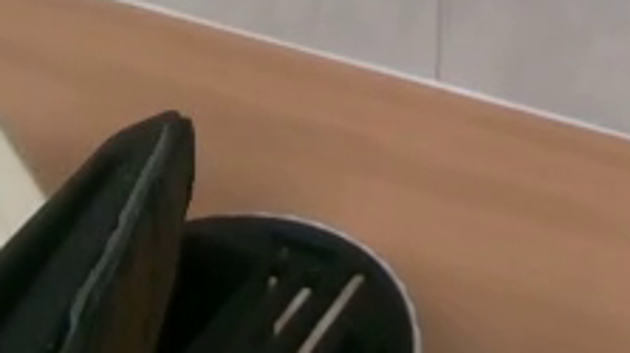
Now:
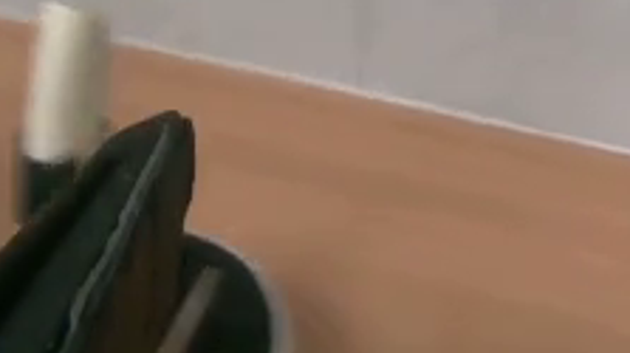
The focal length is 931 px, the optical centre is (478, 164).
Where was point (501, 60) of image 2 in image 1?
[590, 61]
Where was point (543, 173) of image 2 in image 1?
[629, 178]
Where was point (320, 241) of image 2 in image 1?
[403, 240]
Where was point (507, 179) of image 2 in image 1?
[592, 182]
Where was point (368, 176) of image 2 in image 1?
[451, 174]
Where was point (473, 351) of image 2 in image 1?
out of view
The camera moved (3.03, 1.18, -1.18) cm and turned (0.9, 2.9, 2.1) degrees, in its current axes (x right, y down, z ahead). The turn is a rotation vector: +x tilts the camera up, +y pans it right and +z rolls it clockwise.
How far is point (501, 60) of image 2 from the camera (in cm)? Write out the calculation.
In image 1: (590, 61)
Lens distortion: small
Corrected for the turn = (590, 61) rotated by (-0.9, -2.9, -2.1) degrees = (539, 73)
Shift in x = 539 - 501 = 38 px
Pixels from centre = 539 - 478 = 61 px
Depth = (focal length × move right - pixels from centre × move ahead) / shift = (931 × 3.03 - 61 × (-1.18)) / 38 = (2820.93 - (-71.98)) / 38 = 2892.91 / 38 = 76.1 cm
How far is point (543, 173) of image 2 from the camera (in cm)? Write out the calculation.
In image 1: (629, 178)
Lens distortion: small
Corrected for the turn = (629, 178) rotated by (-0.9, -2.9, -2.1) degrees = (582, 188)
Shift in x = 582 - 543 = 39 px
Pixels from centre = 582 - 478 = 104 px
Depth = (focal length × move right - pixels from centre × move ahead) / shift = (931 × 3.03 - 104 × (-1.18)) / 39 = (2820.93 - (-122.72)) / 39 = 2943.65 / 39 = 75.5 cm
